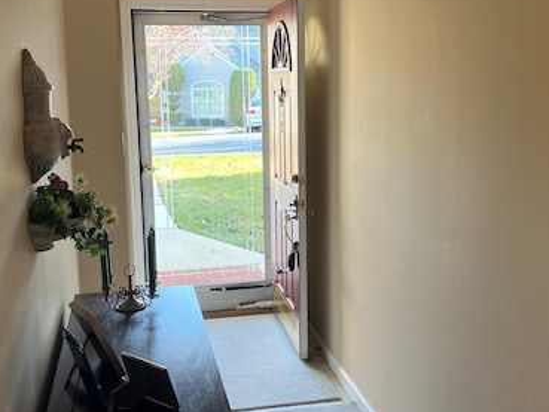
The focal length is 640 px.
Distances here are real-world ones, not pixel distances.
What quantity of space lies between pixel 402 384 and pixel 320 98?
1.74 m

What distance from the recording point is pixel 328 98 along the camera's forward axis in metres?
3.62

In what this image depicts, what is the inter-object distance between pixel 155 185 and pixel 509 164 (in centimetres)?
305

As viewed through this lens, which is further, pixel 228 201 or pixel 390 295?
pixel 228 201

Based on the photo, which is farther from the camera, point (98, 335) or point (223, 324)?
point (223, 324)

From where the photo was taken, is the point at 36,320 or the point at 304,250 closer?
the point at 36,320

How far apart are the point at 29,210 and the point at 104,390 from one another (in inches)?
21.7

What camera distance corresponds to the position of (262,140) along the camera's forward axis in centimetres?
464

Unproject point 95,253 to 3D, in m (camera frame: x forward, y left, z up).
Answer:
(2.27, 0.63, -0.17)

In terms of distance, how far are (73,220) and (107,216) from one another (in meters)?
0.26

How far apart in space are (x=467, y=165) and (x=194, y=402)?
1140mm

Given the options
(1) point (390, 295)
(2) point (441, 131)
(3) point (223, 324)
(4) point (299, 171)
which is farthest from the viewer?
(3) point (223, 324)

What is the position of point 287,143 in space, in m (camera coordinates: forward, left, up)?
(3.91, -0.08, 0.38)

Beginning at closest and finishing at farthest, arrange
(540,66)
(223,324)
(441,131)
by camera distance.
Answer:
(540,66) → (441,131) → (223,324)

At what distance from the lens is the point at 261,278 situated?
190 inches

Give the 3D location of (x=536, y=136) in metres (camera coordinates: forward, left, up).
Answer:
(1.74, -0.71, 0.19)

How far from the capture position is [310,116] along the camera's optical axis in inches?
157

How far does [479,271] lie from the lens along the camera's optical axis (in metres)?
2.06

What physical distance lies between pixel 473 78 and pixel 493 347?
0.85 m

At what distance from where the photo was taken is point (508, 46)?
1845 millimetres

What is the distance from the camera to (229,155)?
182 inches

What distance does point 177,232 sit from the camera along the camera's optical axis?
4657mm

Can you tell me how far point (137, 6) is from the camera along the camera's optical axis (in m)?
4.10
